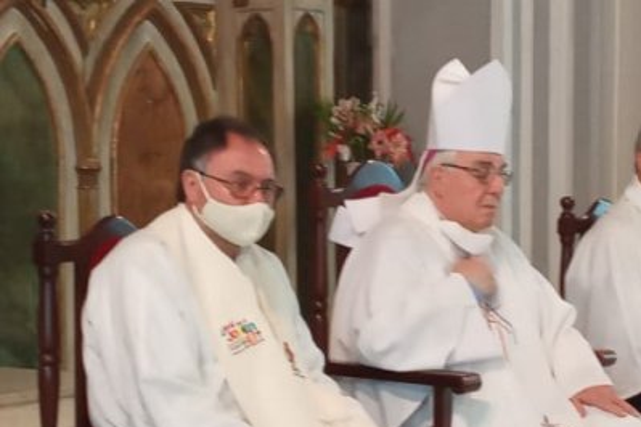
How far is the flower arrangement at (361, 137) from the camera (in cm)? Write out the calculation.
Edges: (322, 141), (411, 141)
Real size ≈ 36.6 cm
Size in the image = 411 - 322 = 89 px
Focal length ≈ 2420 px
Distance from the camera = focal length * real size / size in the image = 2420 * 36.6 / 89 = 995.2 cm
